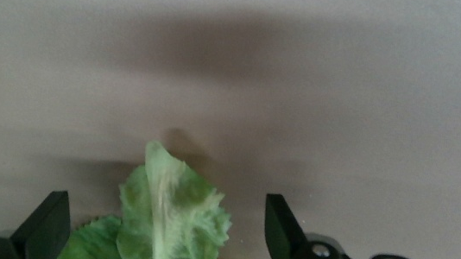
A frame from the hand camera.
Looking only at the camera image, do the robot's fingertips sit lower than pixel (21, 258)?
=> no
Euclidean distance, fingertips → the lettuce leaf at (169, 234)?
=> 2 centimetres
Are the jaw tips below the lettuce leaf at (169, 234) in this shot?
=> no
